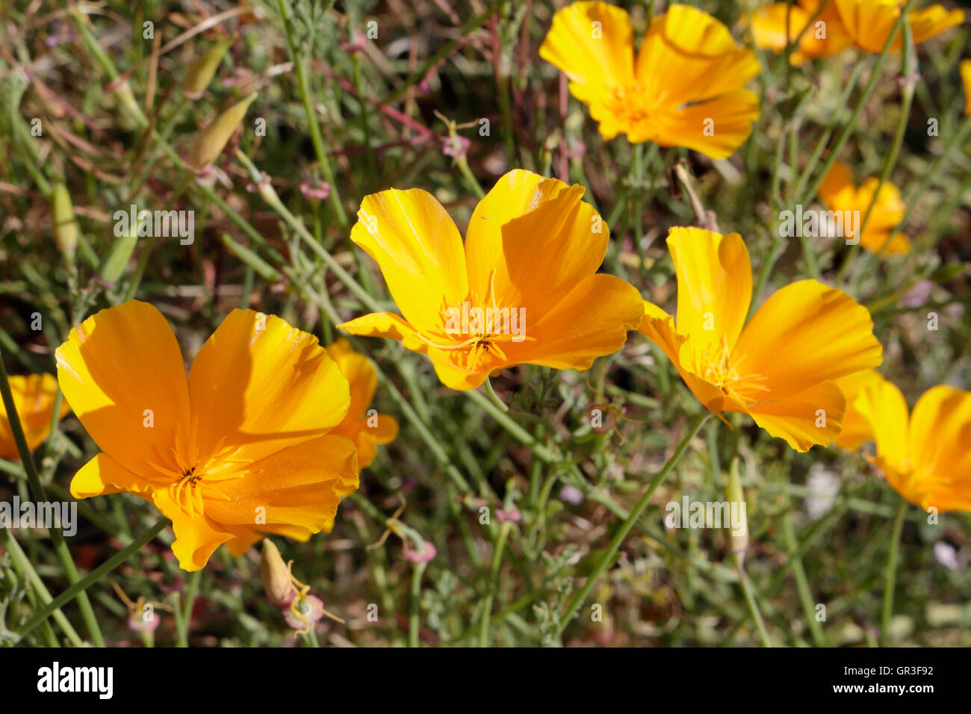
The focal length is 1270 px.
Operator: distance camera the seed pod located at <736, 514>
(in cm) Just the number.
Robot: 22.5
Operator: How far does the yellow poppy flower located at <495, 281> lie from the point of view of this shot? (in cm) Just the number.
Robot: 22.7
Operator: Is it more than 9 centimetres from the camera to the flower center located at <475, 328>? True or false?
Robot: true
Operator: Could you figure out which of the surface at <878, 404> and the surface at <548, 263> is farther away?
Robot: surface at <878, 404>
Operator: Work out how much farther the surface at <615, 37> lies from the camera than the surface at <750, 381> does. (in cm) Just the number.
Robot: 3.7
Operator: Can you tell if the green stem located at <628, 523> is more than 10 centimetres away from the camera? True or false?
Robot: true
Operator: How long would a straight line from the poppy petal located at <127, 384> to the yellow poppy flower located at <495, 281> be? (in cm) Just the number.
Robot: 6.7
